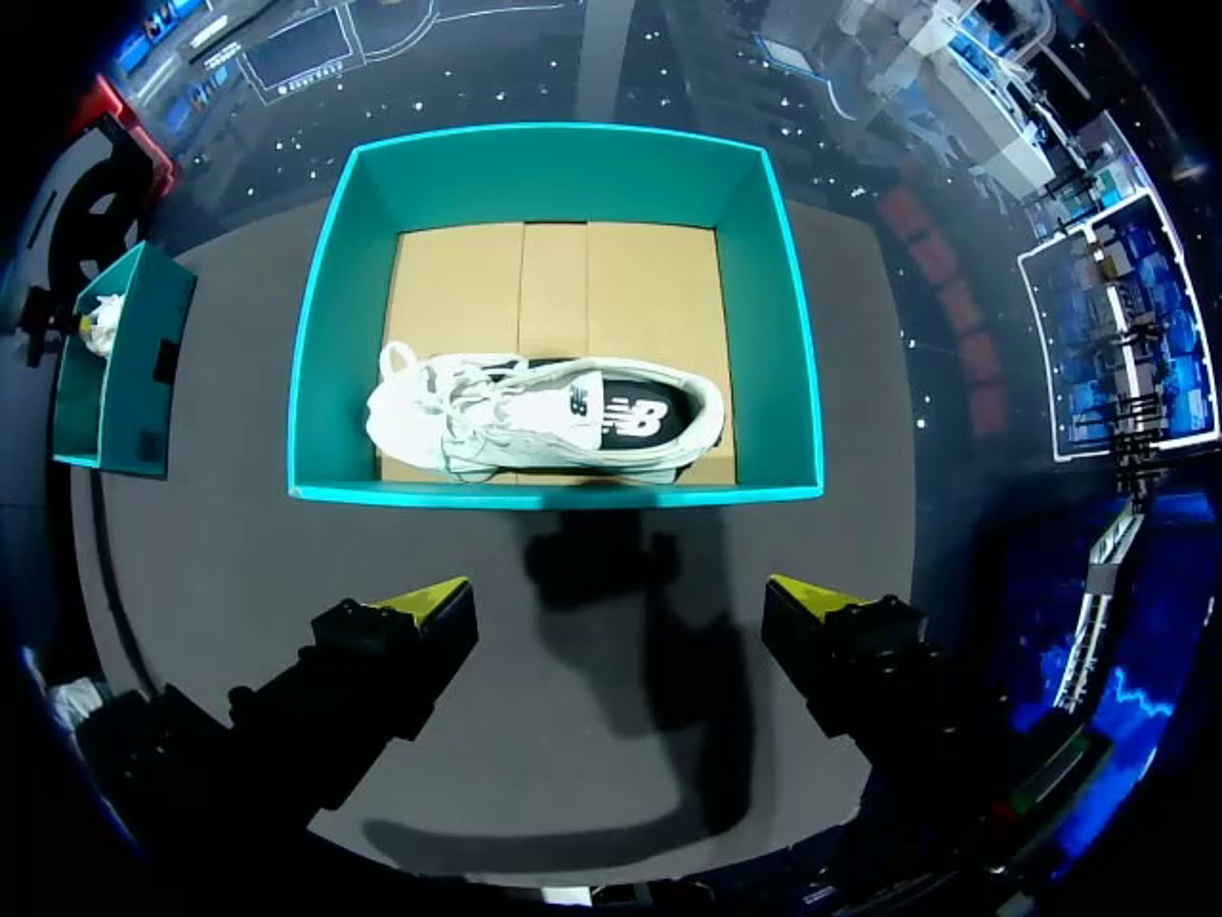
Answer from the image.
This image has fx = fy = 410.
<question>Does the shoe located at <461, 415> measure wider than 5.7 in across? (yes/no)</question>
<answer>no</answer>
<question>Estimate the true distance between the teal shoebox located at <503, 172> and the shoe located at <461, 415>.</question>
<answer>9.0 in</answer>
<question>Find the depth of the shoe located at <461, 415>.</question>
<answer>10.5 in</answer>
